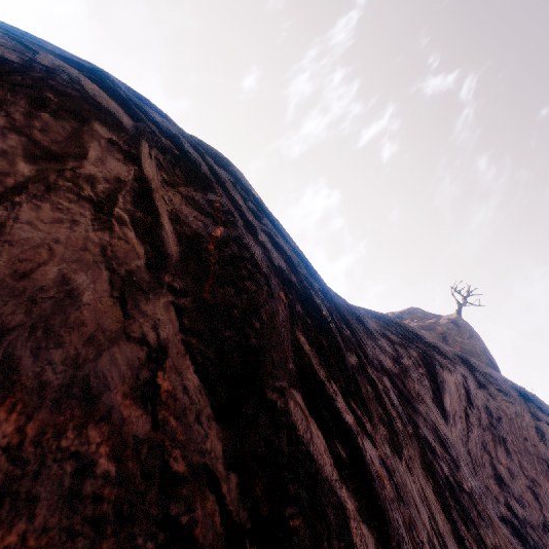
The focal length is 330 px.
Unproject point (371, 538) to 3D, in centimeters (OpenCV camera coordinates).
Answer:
(31, 85, 107)

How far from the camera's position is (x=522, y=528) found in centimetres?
832

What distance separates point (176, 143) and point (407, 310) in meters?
29.7

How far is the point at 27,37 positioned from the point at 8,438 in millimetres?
1339

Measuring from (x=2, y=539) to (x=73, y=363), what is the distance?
248 mm

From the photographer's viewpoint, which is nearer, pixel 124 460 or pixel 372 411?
pixel 124 460

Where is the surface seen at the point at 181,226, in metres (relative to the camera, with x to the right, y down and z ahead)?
(-0.31, -0.16, 1.08)

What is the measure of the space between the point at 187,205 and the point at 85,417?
81cm

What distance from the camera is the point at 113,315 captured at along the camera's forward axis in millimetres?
698

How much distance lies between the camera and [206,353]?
0.86 meters

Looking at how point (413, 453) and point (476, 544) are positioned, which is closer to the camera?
point (413, 453)

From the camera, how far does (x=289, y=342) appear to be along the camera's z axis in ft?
4.21

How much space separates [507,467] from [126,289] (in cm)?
1256

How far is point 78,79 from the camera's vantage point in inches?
42.1

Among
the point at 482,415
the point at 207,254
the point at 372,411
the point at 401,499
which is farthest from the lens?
the point at 482,415

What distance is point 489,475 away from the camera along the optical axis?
8.80m

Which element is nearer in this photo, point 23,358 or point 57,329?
point 23,358

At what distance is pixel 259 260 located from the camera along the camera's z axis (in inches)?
56.5

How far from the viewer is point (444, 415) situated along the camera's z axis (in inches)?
290

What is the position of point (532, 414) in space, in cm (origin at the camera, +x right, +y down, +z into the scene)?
(933, 508, 1219)

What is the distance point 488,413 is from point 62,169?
42.4 feet

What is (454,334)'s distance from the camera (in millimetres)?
22288

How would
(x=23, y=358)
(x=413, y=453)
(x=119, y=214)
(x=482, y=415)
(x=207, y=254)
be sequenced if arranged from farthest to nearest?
(x=482, y=415), (x=413, y=453), (x=207, y=254), (x=119, y=214), (x=23, y=358)
